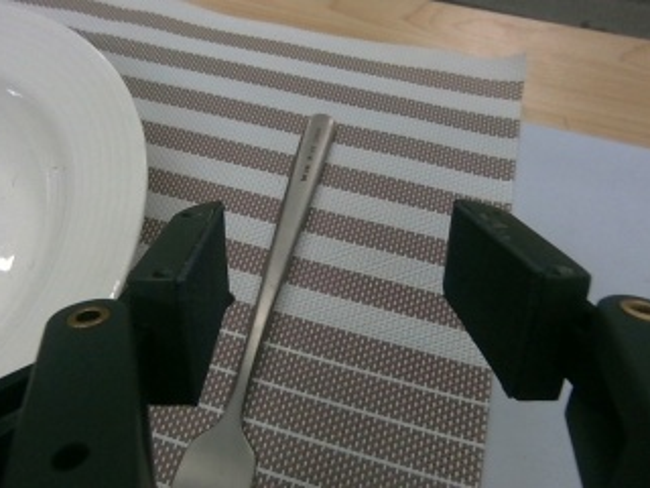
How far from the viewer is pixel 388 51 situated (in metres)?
0.221

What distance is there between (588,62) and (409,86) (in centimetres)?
11.1

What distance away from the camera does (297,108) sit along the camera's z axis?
0.201 meters

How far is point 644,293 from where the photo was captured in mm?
168

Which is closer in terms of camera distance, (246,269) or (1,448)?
(1,448)

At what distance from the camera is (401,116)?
0.660ft

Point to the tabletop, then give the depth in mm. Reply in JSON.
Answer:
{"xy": [628, 82], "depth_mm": 238}

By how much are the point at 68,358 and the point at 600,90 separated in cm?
26.5

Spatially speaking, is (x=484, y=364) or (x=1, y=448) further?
(x=484, y=364)

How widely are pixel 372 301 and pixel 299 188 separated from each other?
0.055 m

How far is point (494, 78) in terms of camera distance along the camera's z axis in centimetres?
21.3

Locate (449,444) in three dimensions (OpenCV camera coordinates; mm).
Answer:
(40, 64, 142)

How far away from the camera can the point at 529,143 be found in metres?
0.198

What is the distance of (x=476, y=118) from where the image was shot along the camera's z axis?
20.2 centimetres

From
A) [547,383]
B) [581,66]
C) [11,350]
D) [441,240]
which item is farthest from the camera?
[581,66]

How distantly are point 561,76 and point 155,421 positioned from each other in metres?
0.251

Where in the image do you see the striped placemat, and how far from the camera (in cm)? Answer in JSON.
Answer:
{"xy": [384, 253], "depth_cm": 17.1}

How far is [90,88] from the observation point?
0.158m

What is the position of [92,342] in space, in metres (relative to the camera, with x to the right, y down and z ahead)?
(-0.035, 0.015, 0.065)
